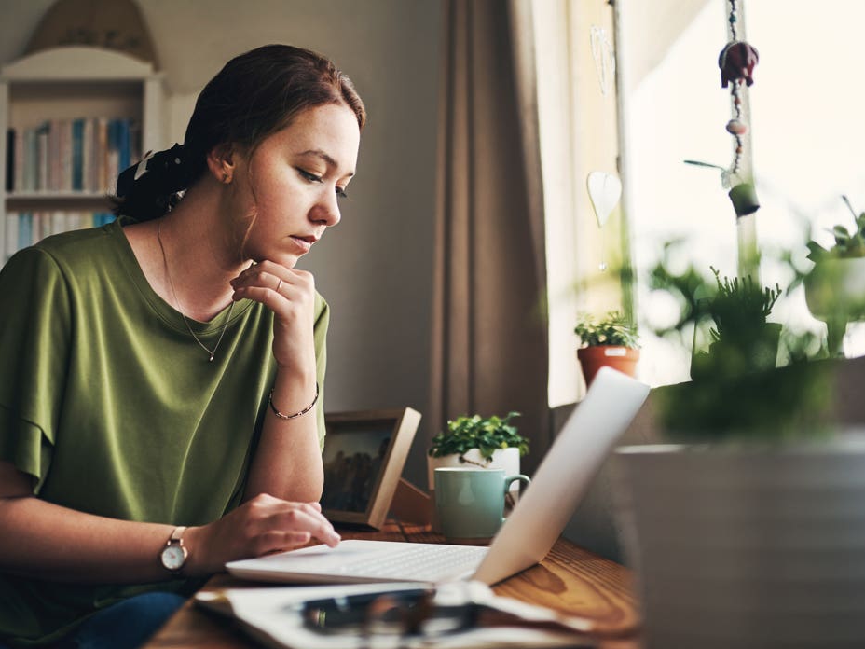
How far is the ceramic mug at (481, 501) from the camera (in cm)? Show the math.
Edge pixels: (434, 481), (530, 481)
Real size ≈ 14.0 cm
Size in pixels = 530 - 434 = 96 px
Focal length ≈ 770 px
Distance from the camera = focal length * real size / size in pixels = 770 * 14.0 / 96 = 112.3 cm
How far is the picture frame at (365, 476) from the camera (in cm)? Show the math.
Edge pixels: (370, 411), (370, 531)
Real size ≈ 24.5 cm
Size in pixels = 531 - 411 = 120 px
Distance from the camera = focal length * real size / size in pixels = 770 * 24.5 / 120 = 157.2 cm
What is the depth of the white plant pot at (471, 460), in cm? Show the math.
Edge pixels: (427, 470), (520, 470)
Real size ≈ 15.6 cm
Size in pixels = 520 - 427 = 93 px
Distance from the camera = focal length * real size / size in pixels = 770 * 15.6 / 93 = 129.2 cm
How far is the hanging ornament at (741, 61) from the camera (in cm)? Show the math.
Edge pixels: (738, 41), (738, 82)
Real size ≈ 5.8 cm
Size in pixels = 82 - 41 = 41 px
Distance from the camera = focal length * real size / size in pixels = 770 * 5.8 / 41 = 108.9 cm
